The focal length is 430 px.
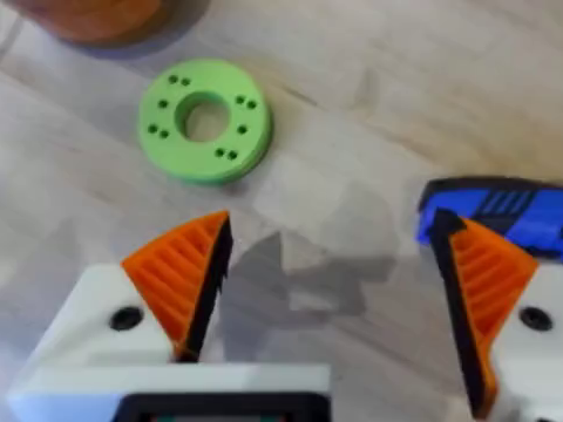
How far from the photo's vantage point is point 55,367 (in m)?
0.140

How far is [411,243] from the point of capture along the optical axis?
0.290 metres

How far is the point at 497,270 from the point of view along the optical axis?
0.158 m

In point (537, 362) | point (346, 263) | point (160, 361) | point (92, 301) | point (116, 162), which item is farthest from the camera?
point (116, 162)

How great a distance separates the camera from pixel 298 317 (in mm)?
290

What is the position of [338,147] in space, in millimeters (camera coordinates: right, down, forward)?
(41, -46, 305)

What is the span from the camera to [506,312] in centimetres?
14.0

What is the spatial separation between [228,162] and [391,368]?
0.571 feet

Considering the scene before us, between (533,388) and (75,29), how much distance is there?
315 millimetres

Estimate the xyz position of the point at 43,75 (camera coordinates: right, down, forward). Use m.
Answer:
(-0.173, -0.100, 0.332)

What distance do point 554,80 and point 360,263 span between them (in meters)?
0.199

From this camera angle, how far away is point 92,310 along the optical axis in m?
0.162

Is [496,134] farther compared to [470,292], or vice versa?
[496,134]

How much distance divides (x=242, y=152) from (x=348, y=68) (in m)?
0.104

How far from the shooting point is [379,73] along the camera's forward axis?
1.021 feet

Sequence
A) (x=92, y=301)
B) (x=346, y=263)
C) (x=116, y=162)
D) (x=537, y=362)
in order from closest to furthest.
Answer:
(x=537, y=362), (x=92, y=301), (x=346, y=263), (x=116, y=162)

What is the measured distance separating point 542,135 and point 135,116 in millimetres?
295

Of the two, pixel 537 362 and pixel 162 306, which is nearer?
pixel 537 362

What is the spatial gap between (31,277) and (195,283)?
191 millimetres

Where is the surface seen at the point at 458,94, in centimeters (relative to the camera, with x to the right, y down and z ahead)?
(13.0, -8.6, 30.4)

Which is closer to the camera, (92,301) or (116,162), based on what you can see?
(92,301)

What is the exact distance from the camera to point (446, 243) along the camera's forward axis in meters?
0.175

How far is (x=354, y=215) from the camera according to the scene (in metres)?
0.297
